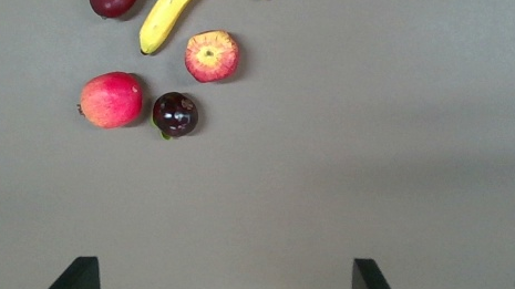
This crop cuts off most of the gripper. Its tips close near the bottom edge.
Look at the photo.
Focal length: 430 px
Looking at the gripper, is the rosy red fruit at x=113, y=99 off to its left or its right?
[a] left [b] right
a
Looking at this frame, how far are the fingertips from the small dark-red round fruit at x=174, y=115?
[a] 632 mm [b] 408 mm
b
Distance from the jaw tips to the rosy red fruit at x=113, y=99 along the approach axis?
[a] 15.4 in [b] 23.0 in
a
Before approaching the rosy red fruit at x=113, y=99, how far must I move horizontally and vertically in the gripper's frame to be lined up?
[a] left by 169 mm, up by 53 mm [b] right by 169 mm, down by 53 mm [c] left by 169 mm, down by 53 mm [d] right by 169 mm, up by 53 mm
a
